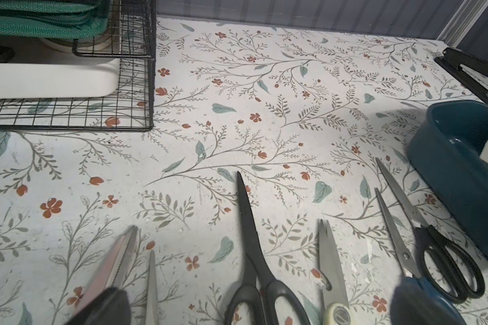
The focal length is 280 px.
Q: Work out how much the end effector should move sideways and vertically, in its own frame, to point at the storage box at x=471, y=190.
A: Move the gripper 24.0 centimetres right and 9.9 centimetres down.
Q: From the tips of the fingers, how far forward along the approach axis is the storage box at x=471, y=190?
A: That'd be 19.3 centimetres.
